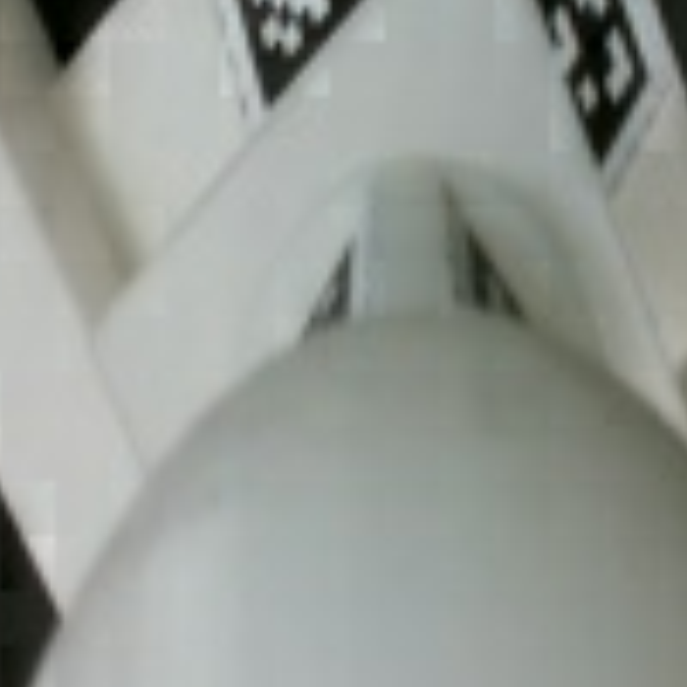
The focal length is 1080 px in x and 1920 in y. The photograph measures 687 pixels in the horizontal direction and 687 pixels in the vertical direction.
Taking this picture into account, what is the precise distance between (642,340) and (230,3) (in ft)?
0.24

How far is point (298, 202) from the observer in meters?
0.12

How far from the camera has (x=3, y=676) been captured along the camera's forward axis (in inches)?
8.35

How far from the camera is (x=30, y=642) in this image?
21.1cm

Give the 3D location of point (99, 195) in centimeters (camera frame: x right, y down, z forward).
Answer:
(-4.1, -1.4, 18.1)

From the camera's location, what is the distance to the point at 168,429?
0.13 meters

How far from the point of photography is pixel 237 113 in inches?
6.80

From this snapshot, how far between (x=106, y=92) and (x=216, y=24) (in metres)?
0.02

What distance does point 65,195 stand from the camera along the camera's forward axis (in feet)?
0.57

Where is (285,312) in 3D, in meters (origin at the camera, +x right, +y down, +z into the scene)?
(-0.007, -0.002, 0.127)

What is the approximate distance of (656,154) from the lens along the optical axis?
0.562 feet

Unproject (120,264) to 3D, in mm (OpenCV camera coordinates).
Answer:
(-38, -7, 182)

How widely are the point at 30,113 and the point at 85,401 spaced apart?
0.03 meters

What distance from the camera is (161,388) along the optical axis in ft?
0.43

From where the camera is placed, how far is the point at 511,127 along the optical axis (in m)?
0.12
